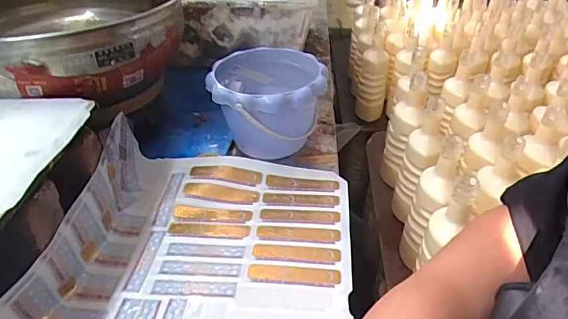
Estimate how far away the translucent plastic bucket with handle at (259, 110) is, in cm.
60.8
